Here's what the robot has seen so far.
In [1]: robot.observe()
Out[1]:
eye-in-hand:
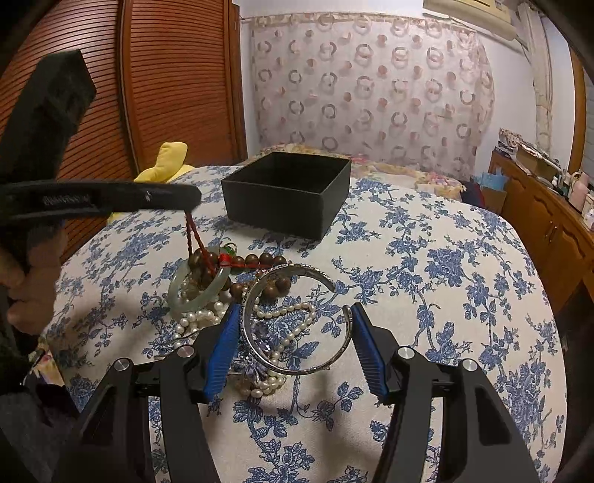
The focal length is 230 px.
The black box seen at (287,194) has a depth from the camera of 0.225 meters.
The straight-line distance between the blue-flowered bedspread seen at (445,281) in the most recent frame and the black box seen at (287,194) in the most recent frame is 0.183 meters.
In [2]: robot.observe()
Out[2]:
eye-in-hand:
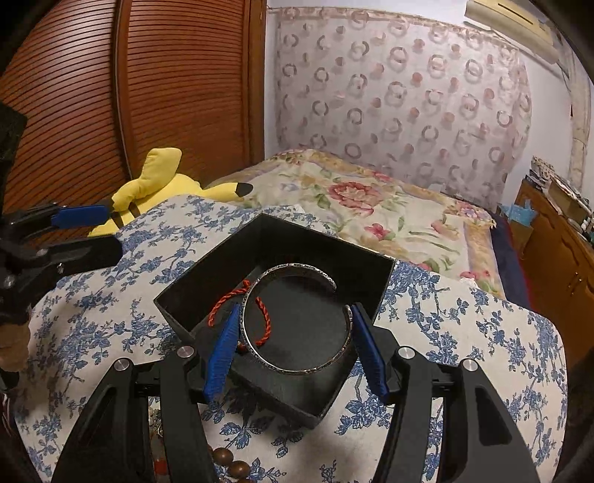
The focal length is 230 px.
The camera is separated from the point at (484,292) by 0.201 meters.
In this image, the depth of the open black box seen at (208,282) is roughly 0.175 meters.
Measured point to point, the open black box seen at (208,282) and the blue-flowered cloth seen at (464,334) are 0.241 meters apart.
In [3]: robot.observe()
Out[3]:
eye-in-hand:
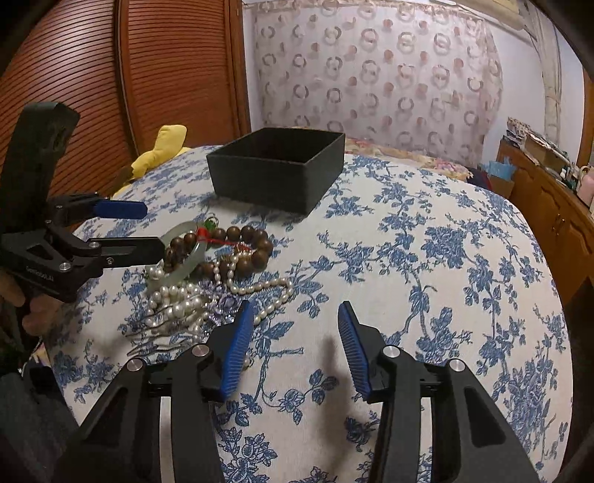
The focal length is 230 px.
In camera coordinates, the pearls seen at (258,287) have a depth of 0.164 meters.
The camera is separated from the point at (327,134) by 0.277 meters.
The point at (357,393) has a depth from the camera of 0.106 meters.
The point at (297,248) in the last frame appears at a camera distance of 0.195 meters.
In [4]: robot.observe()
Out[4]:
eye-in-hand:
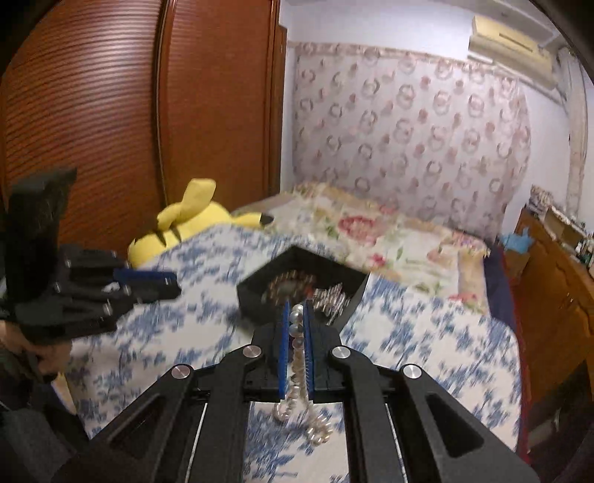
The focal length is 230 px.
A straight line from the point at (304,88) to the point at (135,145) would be 1.817 meters long.
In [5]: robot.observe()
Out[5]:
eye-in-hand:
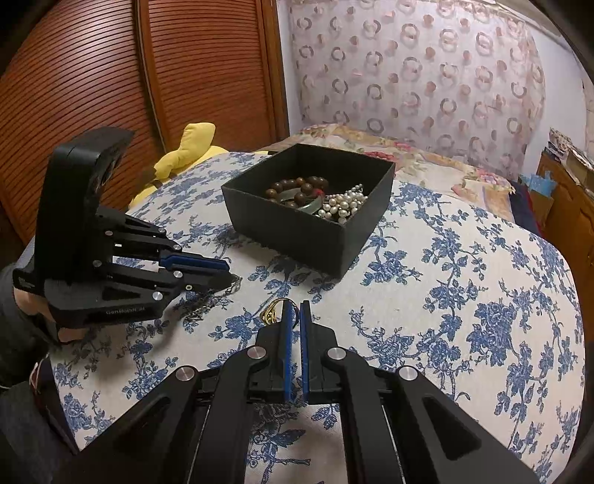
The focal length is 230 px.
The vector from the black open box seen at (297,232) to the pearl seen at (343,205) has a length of 0.061 meters.
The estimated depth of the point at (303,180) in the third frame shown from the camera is 0.201 meters.
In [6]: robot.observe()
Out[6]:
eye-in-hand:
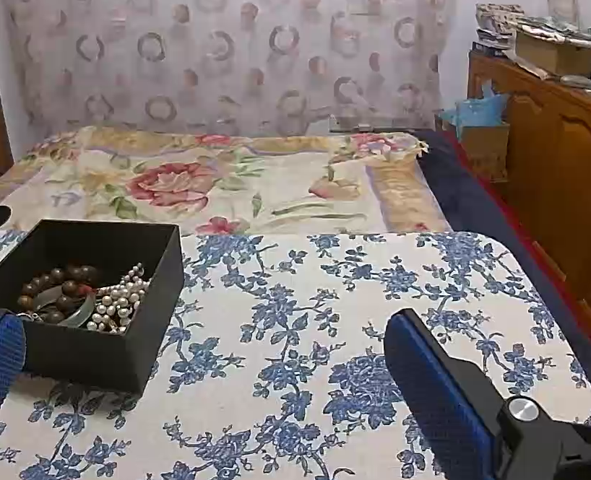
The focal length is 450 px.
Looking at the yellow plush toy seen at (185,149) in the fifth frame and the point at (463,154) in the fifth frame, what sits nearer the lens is the yellow plush toy seen at (185,149) in the fifth frame.
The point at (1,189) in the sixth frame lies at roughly 1.035 meters from the camera.
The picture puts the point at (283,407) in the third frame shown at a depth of 0.103 meters.
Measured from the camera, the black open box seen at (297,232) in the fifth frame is 0.175 meters away.
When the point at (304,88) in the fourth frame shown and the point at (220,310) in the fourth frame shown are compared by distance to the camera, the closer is the point at (220,310) in the fourth frame shown.
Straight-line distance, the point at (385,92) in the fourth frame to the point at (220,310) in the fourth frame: 2.083 meters.
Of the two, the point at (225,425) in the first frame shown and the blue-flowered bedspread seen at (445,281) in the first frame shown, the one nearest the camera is the point at (225,425) in the first frame shown.
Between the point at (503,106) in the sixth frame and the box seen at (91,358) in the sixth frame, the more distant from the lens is the point at (503,106) in the sixth frame.
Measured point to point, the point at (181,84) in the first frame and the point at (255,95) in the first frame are 1.373 meters apart.
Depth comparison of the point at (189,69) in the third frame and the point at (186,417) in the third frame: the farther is the point at (189,69) in the third frame.
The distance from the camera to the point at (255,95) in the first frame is 1.902 meters.
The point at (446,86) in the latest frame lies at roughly 2.101 meters from the camera.
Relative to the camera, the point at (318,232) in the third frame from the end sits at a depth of 1.078 meters.
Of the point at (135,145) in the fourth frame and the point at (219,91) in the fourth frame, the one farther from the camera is the point at (219,91) in the fourth frame.
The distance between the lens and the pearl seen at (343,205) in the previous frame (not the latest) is 0.207 meters.
